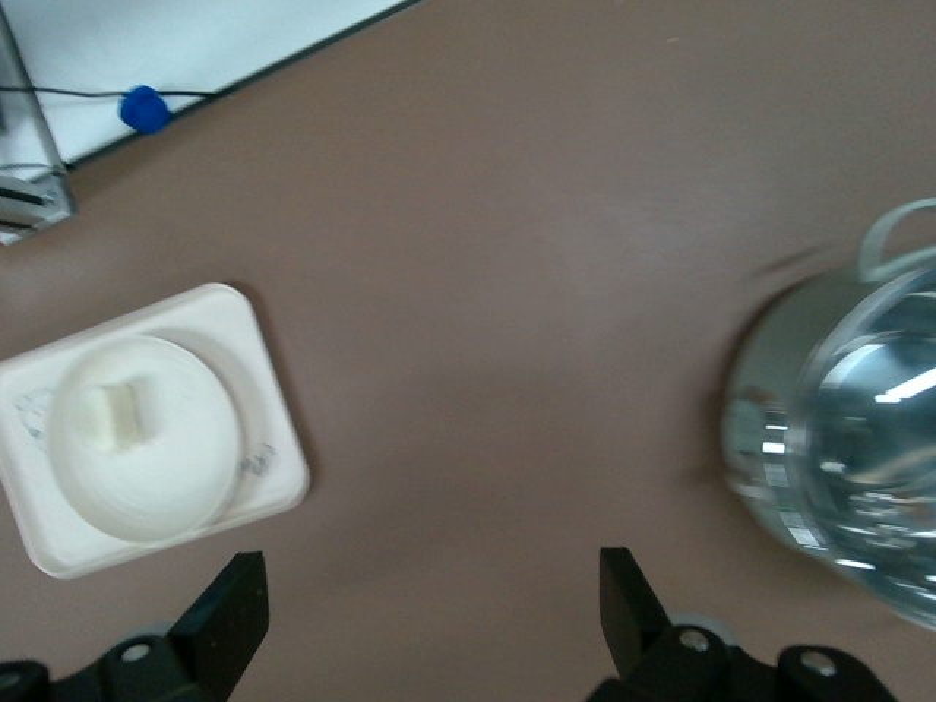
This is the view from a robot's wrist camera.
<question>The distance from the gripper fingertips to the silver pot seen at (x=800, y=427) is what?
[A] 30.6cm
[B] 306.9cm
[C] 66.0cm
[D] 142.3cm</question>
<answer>[A]</answer>
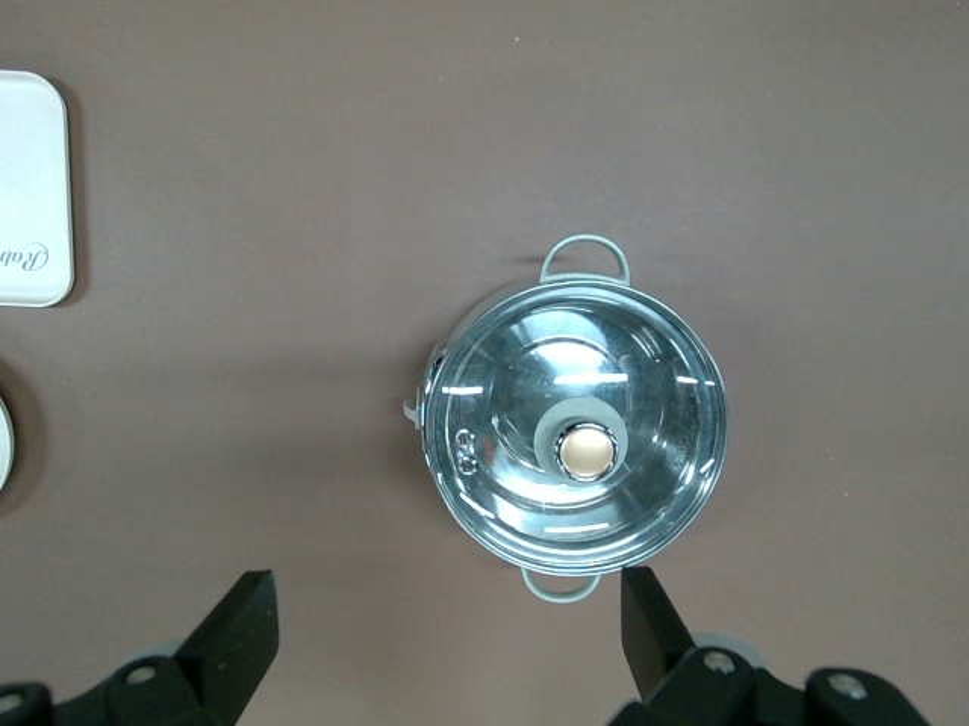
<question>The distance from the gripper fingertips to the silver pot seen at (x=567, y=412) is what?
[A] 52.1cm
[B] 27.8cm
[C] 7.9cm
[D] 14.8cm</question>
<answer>[B]</answer>
